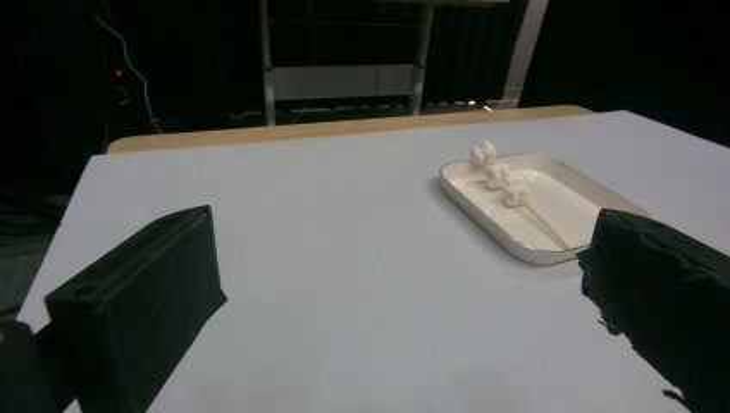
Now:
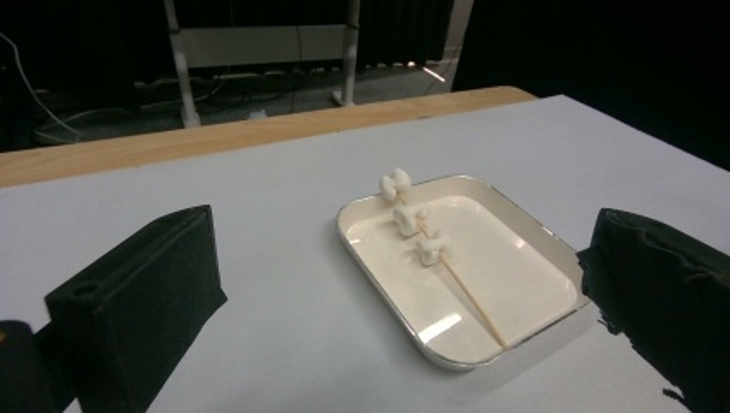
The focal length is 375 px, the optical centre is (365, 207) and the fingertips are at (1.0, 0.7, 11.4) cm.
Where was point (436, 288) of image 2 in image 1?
[519, 221]
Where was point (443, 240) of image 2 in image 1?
[523, 187]
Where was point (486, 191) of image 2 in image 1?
[555, 166]
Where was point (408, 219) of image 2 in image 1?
[495, 173]
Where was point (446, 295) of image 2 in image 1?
[527, 226]
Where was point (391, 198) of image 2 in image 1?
[480, 162]
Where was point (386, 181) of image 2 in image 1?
[476, 149]
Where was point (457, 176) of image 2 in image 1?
[530, 155]
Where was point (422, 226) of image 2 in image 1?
[505, 180]
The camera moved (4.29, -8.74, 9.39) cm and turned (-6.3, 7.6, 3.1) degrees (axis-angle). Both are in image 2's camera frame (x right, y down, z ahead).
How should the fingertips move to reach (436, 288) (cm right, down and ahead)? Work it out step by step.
Same point in image 1: (519, 221)
Lens distortion: small
With the camera's turn undone = (519, 221) rotated by (6.3, -7.6, -3.1) degrees = (463, 173)
Parallax in y = 173 - 288 = -115 px
Pixels from centre = 173 - 207 = -34 px
Depth = (focal length · move down - pixels from centre · move ahead) / parallax = (375 · (-8.74) - (-34) · 9.39) / (-115) = (-3277.5 - (-319.26)) / (-115) = -2958.24 / (-115) = 25.7 cm
Right of the camera = (x - centre x) · depth / focal length = (436 - 365) · 25.7 / 375 = 4.9 cm
Down from the camera = (y - centre y) · depth / focal length = (288 - 207) · 25.7 / 375 = 5.6 cm
Offset = (right, down, depth) - fingertips = (4.9, 5.6, 25.7) - (1.0, 0.7, 11.4) = (3.9, 4.9, 14.3) cm
Between the fingers? no
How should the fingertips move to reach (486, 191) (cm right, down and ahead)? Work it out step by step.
Same point in image 1: (555, 166)
Lens distortion: small
With the camera's turn undone = (555, 166) rotated by (6.3, -7.6, -3.1) degrees = (496, 118)
Parallax in y = 118 - 191 = -73 px
Pixels from centre = 118 - 207 = -89 px
Depth = (focal length · move down - pixels from centre · move ahead) / parallax = (375 · (-8.74) - (-89) · 9.39) / (-73) = (-3277.5 - (-835.71)) / (-73) = -2441.79 / (-73) = 33.4 cm
Right of the camera = (x - centre x) · depth / focal length = (486 - 365) · 33.4 / 375 = 10.8 cm
Down from the camera = (y - centre y) · depth / focal length = (191 - 207) · 33.4 / 375 = -1.4 cm
Offset = (right, down, depth) - fingertips = (10.8, -1.4, 33.4) - (1.0, 0.7, 11.4) = (9.8, -2.1, 22.0) cm
Between the fingers? no
